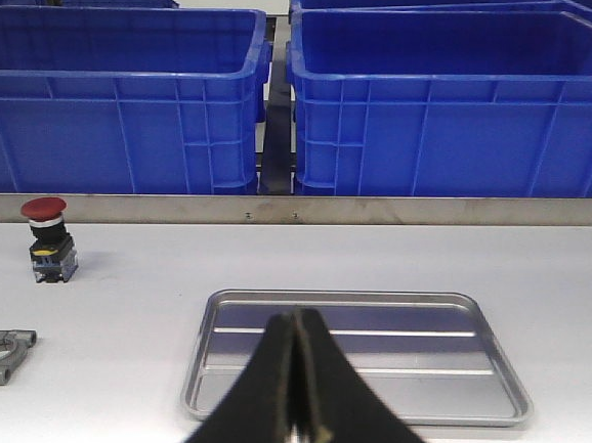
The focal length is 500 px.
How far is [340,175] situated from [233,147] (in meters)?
0.13

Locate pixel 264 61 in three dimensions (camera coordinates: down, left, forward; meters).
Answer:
(-0.199, 0.039, 0.626)

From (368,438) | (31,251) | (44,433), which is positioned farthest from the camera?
(31,251)

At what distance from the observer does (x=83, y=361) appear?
1.278ft

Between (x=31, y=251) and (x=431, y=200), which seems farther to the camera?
(x=431, y=200)

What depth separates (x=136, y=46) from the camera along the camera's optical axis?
79.7cm

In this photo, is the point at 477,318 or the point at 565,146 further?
the point at 565,146

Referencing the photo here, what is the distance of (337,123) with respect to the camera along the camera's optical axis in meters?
0.55

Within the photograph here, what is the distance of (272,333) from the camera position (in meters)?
0.10

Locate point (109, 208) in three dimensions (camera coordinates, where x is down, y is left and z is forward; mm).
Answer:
(-16, 223, 600)

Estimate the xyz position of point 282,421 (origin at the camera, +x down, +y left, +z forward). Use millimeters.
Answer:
(29, 2, 73)

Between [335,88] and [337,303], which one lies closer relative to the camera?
[337,303]

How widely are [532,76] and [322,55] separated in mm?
377

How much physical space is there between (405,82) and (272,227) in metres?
0.22

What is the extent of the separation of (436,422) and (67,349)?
283 mm

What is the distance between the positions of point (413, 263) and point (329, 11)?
17.88 inches

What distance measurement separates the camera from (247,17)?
2.558ft

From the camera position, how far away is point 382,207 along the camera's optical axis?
60.2cm

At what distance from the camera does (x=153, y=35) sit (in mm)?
790

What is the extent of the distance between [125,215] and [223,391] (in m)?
0.32

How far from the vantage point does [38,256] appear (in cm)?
46.8

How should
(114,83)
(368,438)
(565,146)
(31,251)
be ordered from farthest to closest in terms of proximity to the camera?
(565,146)
(114,83)
(31,251)
(368,438)

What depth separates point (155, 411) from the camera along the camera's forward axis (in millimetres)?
346
